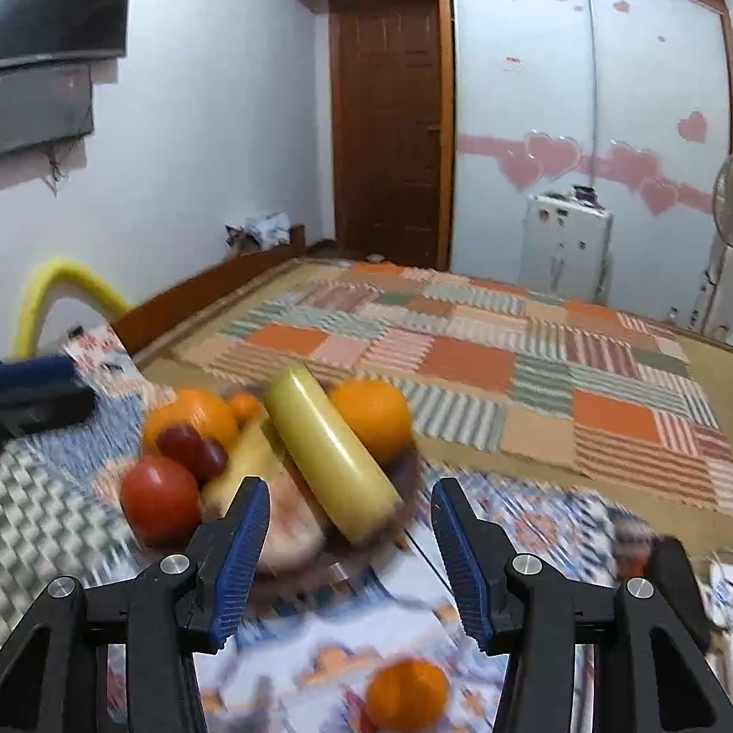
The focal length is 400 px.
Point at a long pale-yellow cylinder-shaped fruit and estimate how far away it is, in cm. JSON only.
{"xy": [357, 495], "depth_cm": 19.0}
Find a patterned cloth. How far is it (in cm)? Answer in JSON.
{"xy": [592, 390], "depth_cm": 67.8}
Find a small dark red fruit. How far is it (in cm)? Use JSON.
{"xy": [178, 442], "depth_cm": 20.5}
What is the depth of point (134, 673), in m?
0.046
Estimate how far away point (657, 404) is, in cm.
62.9
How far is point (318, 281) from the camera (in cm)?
118.8
